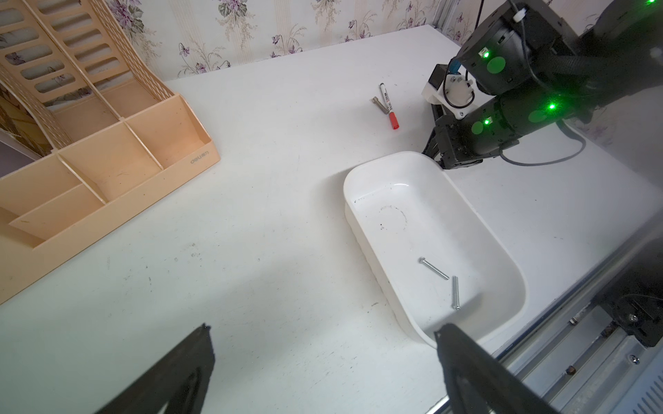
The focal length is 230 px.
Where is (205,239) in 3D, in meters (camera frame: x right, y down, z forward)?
(-0.179, 0.049, 0.340)

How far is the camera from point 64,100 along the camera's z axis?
0.452 metres

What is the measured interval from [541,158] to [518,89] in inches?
12.37

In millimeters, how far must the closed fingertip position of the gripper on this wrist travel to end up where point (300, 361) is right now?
220

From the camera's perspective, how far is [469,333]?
0.917ft

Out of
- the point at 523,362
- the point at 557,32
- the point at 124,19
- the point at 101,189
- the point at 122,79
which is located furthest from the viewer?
the point at 122,79

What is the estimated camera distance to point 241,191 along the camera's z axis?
384 mm

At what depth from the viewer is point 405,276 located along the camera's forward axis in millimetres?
330

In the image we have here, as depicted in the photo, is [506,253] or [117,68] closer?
[506,253]

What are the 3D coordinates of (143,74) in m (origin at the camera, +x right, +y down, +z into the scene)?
(-0.344, -0.227, 0.432)

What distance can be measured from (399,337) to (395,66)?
59.1 centimetres

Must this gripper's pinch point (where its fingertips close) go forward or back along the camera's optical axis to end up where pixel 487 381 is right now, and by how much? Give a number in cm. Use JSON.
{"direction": "back", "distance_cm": 2.8}

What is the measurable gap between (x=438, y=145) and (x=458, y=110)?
51mm

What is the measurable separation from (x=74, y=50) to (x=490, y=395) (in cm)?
69.6

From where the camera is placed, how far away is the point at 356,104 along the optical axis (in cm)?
51.8

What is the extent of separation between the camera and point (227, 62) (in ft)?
1.890

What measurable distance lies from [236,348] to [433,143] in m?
0.383

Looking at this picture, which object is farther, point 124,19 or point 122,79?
point 122,79

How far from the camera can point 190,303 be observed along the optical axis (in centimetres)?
29.7

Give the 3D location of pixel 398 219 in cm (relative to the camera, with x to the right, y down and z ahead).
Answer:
(11.4, 2.3, 37.6)

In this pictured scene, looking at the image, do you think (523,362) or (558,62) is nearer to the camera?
(558,62)

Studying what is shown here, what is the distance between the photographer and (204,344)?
0.088 m

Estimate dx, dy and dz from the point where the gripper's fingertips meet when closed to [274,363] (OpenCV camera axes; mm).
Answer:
(-63, 124, 176)

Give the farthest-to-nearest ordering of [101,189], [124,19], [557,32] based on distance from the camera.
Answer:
[124,19] → [101,189] → [557,32]

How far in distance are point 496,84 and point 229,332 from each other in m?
0.410

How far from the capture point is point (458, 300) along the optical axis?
31.5cm

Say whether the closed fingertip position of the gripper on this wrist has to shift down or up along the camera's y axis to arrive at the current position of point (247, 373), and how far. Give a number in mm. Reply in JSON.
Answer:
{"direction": "down", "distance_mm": 131}
